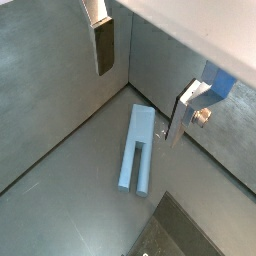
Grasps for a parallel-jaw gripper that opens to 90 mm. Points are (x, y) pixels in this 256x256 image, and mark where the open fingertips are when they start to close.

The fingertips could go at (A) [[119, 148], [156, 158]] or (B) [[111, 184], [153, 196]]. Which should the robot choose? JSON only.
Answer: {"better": "A", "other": "off_balance"}

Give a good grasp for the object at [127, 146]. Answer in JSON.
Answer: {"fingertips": [[121, 143], [156, 151]]}

